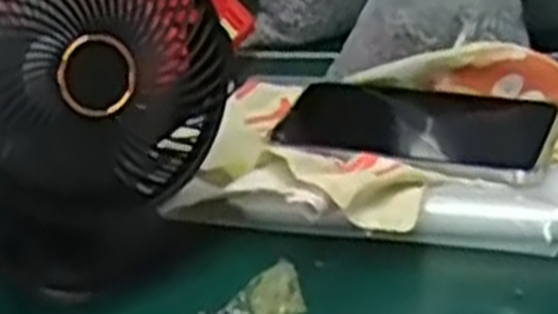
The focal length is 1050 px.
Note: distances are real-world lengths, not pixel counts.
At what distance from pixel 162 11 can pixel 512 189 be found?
213mm

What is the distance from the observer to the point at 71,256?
54.5cm

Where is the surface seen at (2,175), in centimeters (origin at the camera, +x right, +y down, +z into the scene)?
(-13.9, 0.9, 52.0)

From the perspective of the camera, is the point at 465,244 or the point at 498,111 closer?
the point at 465,244

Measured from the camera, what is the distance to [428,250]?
55.9 centimetres

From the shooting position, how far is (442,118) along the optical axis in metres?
0.689

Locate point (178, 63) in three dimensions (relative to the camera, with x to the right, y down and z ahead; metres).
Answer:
(-0.054, -0.050, 0.564)

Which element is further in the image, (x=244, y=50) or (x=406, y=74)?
(x=244, y=50)

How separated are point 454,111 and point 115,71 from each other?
0.255 meters

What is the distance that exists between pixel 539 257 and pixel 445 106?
15.7 centimetres

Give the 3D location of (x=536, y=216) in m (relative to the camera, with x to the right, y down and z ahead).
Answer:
(0.136, 0.031, 0.563)

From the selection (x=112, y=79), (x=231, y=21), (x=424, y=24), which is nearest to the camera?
(x=112, y=79)

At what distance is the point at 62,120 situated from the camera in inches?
20.97

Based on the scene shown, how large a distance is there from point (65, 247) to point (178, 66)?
0.375 ft

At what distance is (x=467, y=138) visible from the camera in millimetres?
694

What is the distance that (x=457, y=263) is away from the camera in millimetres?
557

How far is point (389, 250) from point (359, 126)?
181 millimetres

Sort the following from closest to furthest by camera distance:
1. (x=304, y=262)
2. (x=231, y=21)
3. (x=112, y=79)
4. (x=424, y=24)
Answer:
(x=112, y=79) → (x=304, y=262) → (x=424, y=24) → (x=231, y=21)

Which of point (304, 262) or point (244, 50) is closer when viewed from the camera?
point (304, 262)

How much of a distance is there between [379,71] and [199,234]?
163mm

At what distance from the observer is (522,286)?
0.553m

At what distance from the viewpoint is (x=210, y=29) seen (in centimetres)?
54.2

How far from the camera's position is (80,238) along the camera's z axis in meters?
0.544
